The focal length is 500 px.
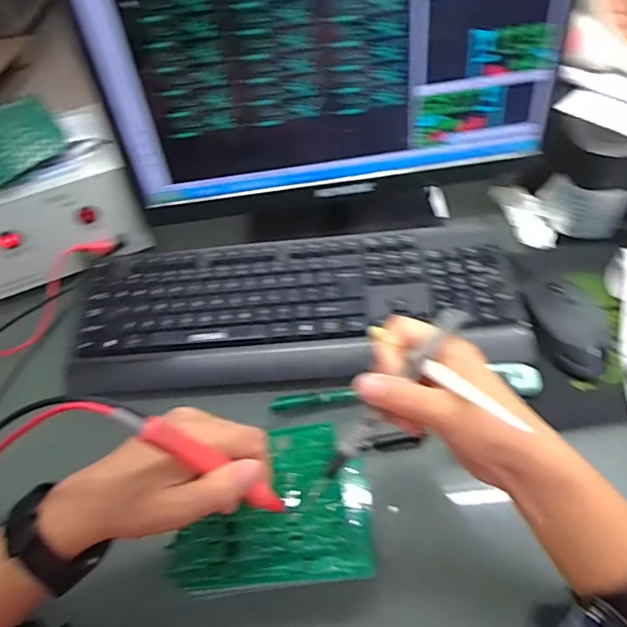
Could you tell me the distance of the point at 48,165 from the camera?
1.695ft

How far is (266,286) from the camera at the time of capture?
1.663 feet

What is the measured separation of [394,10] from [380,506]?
0.43 metres

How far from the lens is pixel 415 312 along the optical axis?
0.50 m

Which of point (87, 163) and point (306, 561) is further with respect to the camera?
point (87, 163)

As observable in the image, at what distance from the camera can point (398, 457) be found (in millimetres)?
428

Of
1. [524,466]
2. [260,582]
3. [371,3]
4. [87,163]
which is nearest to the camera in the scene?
[524,466]

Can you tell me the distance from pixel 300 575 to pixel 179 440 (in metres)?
0.14

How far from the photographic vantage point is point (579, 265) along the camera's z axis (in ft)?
1.75

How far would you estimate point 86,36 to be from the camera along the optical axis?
1.415 feet

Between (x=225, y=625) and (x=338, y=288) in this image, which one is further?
(x=338, y=288)

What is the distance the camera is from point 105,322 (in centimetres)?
50.6

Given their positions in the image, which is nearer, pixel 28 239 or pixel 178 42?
pixel 178 42

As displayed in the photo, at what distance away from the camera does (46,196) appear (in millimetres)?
514

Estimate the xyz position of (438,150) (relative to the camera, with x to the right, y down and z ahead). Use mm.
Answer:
(131, -170, 526)

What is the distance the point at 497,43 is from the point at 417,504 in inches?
16.45

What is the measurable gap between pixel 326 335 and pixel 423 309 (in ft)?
0.33

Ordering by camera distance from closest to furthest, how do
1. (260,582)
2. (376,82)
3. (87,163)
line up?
(260,582) < (376,82) < (87,163)

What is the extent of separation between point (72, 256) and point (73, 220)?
40mm

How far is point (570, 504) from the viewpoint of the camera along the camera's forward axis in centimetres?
28.2

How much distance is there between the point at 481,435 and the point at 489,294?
22.0 cm

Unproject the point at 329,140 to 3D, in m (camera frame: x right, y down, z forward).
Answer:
(0.028, -0.296, 0.864)

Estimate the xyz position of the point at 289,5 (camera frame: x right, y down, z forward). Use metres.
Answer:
(-0.020, -0.260, 0.425)
